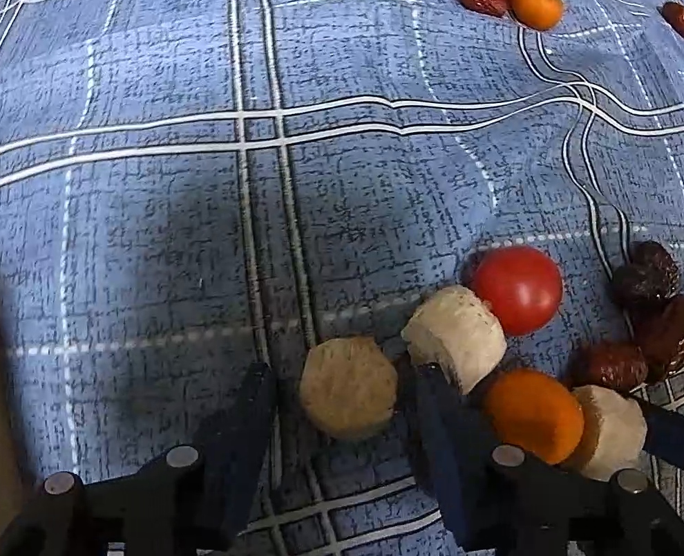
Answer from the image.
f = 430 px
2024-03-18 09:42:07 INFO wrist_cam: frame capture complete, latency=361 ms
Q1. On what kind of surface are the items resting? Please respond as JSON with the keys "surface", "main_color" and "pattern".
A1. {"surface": "cloth", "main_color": "blue", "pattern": "white lines"}

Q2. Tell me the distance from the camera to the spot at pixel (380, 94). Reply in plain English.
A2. The estimated depth of the spot at pixel (380, 94) from the camera is 6.6 in.

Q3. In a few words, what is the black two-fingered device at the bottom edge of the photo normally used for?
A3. Gripping and picking up objects

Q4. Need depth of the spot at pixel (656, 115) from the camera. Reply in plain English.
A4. From where the picture was taken, the spot at pixel (656, 115) is about 7.5 in away.

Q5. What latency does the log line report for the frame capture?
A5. The log line reports a latency of 361 ms.

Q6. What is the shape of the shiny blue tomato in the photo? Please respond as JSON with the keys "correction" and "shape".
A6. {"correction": "The shiny tomato is red, not blue.", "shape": "round"}

